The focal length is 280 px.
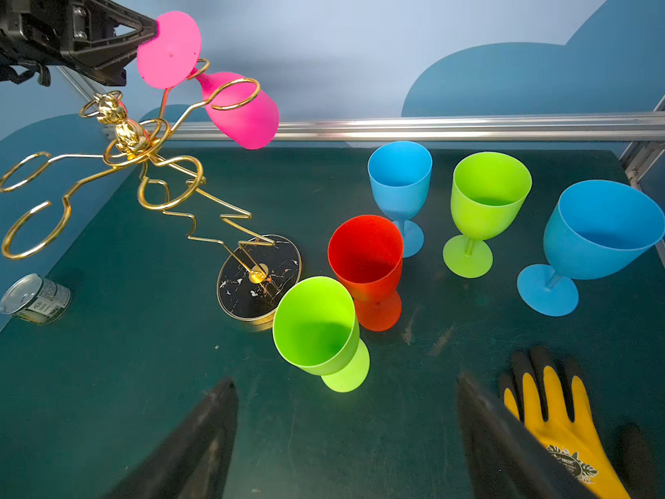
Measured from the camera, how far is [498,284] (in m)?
0.42

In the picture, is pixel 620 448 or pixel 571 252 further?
pixel 620 448

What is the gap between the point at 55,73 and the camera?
658 mm

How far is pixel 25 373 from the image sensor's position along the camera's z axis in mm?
532

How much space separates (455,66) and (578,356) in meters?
0.45

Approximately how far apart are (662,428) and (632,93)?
46.7 centimetres

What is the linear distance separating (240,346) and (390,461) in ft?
0.85

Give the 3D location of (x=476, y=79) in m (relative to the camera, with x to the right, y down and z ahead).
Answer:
(0.262, -0.288, 0.478)

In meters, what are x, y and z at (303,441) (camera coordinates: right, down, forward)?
(-0.036, 0.229, 0.379)

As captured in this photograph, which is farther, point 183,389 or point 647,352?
point 183,389

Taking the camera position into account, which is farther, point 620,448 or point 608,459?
point 620,448

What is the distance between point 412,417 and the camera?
36.3 cm

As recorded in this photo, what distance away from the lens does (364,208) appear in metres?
0.54

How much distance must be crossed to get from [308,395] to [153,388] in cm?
25.3

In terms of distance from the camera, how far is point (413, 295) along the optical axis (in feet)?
1.44

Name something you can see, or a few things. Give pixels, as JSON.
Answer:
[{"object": "pink wine glass", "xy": [242, 112]}]

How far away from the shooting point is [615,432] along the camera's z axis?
1.022 feet

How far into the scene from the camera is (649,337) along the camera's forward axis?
1.127ft
